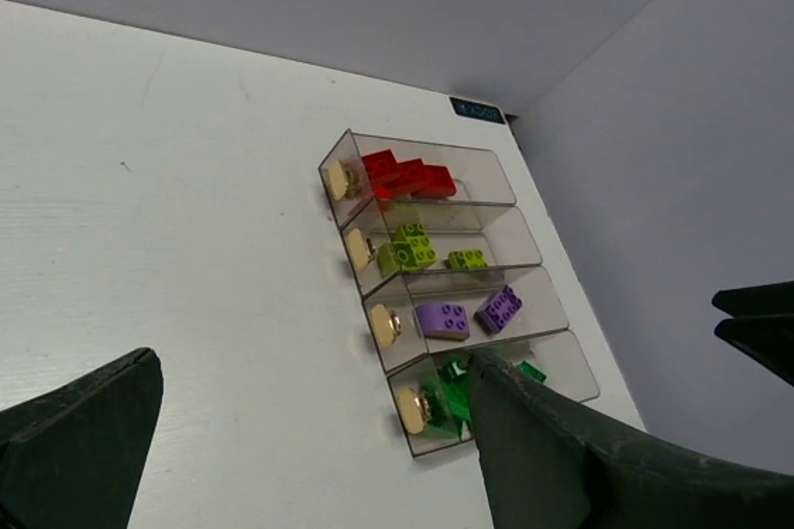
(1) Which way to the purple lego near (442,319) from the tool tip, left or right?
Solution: right
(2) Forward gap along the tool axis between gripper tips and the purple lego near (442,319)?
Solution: roughly 10.4 inches
